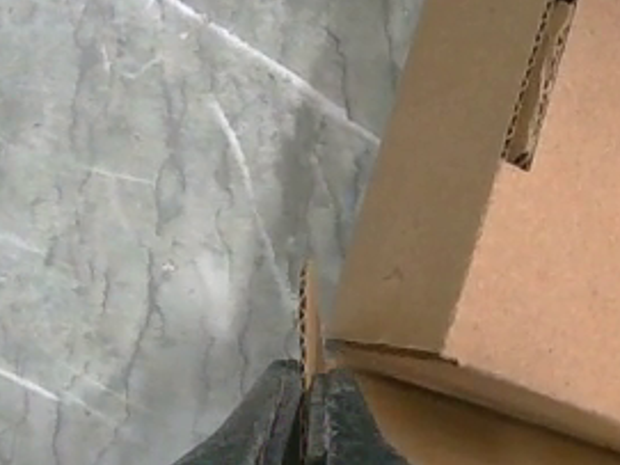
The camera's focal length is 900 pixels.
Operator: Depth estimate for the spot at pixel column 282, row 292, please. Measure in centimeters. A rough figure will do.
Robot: Maybe 18 centimeters.
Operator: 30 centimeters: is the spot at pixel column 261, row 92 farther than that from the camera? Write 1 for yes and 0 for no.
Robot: 0
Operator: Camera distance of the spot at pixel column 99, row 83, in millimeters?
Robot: Maybe 168 millimeters.
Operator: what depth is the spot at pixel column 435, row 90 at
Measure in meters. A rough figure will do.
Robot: Looks like 0.17 meters.
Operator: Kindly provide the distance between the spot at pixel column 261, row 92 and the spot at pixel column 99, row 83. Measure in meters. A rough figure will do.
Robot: My estimate is 0.03 meters.
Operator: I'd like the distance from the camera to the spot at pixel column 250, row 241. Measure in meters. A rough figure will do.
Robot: 0.18 meters from the camera.
